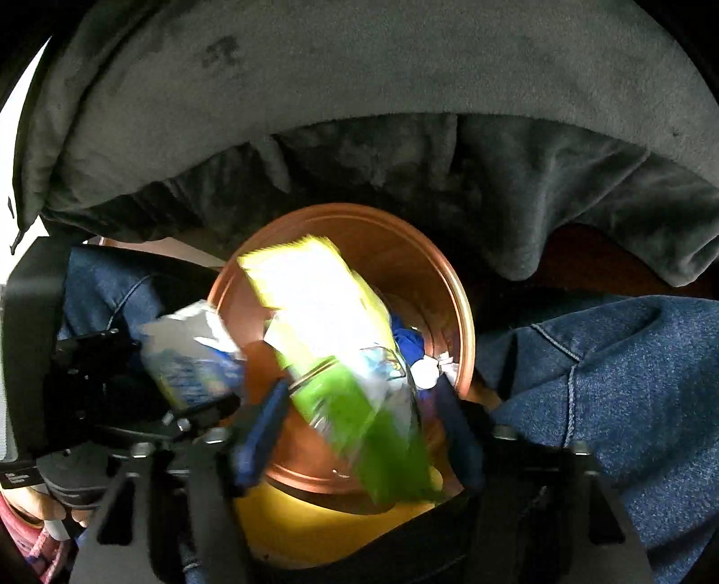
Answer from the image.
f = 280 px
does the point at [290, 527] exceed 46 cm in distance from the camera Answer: nope
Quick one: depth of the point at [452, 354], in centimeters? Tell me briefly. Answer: Seen from the camera, the point at [452, 354] lies at a depth of 19.0 cm.
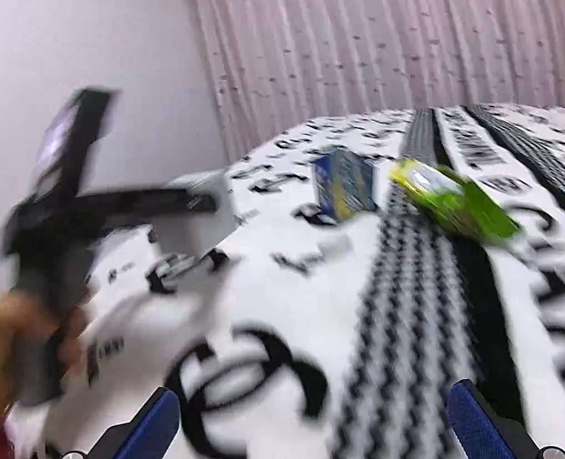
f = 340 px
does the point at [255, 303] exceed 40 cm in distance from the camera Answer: nope
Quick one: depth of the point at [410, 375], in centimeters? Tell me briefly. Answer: Seen from the camera, the point at [410, 375] lies at a depth of 16.4 cm.
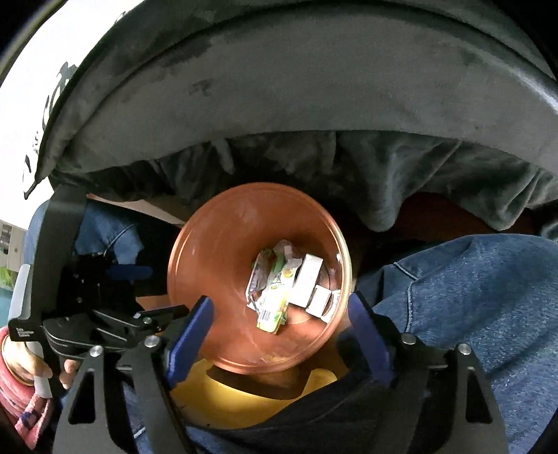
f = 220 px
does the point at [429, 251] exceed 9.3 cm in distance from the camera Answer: yep
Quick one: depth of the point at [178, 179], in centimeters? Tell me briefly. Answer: Seen from the camera, the point at [178, 179] lies at a depth of 23.1 cm.
